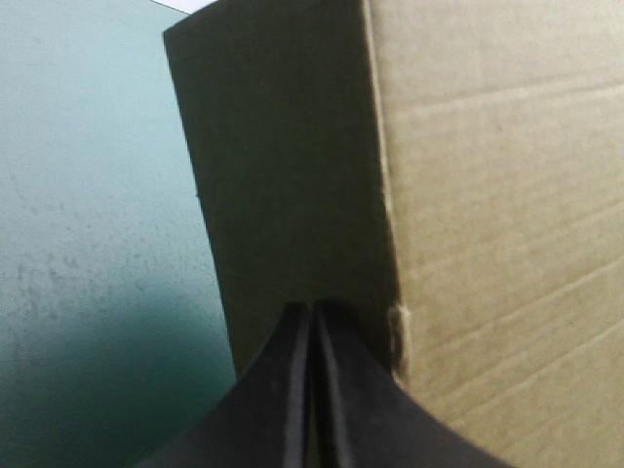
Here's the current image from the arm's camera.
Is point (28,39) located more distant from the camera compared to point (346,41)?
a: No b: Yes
b
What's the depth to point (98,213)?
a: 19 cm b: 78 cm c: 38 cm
c
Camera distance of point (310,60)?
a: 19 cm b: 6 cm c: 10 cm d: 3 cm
c
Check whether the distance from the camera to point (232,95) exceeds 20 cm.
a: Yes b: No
b
